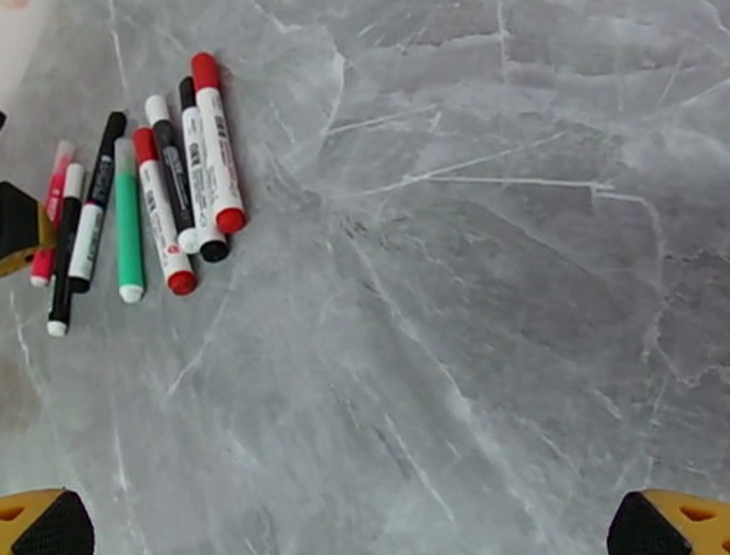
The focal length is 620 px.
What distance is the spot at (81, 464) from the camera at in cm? About 36.6 cm from the camera.
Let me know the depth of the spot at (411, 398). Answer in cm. About 24.9 cm from the camera.
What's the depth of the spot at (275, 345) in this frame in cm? Depth: 29.8 cm.
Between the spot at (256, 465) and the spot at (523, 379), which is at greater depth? The spot at (256, 465) is farther.
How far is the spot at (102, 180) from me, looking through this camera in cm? Somewhere near 42.7 cm.
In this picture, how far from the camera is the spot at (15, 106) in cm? I'd estimate 65.9 cm.
